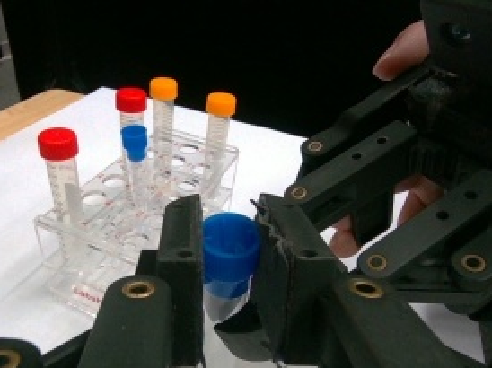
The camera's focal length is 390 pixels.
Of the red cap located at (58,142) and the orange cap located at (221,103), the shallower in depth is the red cap.
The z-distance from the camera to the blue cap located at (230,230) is 103 mm.
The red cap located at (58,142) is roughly 19 mm across.
